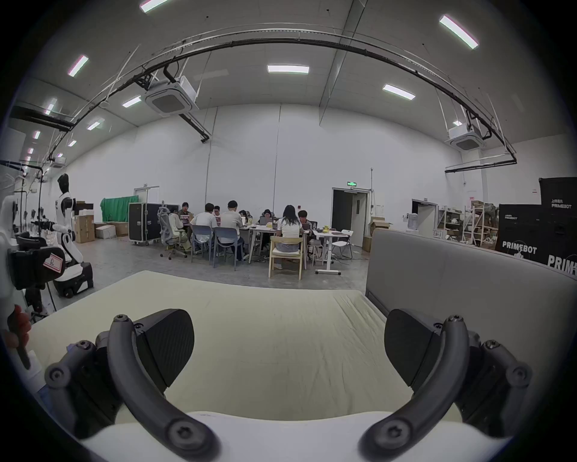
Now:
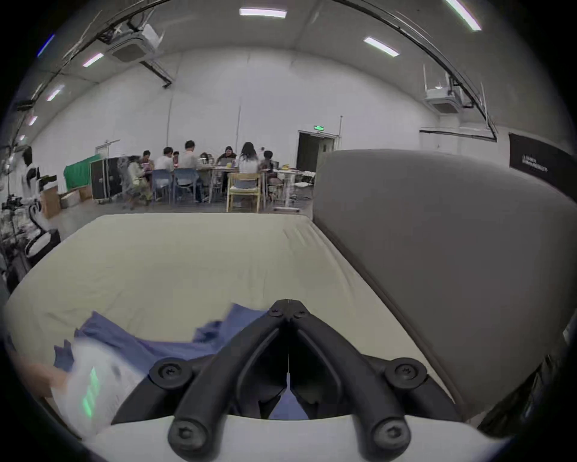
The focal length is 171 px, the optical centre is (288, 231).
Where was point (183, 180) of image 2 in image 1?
[225, 239]
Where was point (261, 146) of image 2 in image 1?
[297, 205]
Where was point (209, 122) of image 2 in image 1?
[246, 179]
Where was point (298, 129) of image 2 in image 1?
[332, 186]
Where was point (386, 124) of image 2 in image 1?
[414, 171]
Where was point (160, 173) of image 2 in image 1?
[201, 229]
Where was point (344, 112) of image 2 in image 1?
[374, 165]
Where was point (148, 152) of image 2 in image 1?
[186, 204]
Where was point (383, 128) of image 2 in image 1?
[412, 176]
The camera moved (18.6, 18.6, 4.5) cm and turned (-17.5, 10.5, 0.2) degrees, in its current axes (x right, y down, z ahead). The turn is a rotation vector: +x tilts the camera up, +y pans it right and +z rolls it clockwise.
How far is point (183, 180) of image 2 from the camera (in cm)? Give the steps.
In image 1: (225, 239)
Lens distortion: too large to triangulate
Depth ≈ 265.6 cm
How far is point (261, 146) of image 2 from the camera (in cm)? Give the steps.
In image 1: (297, 205)
Lens distortion: too large to triangulate
Depth ≈ 534.3 cm
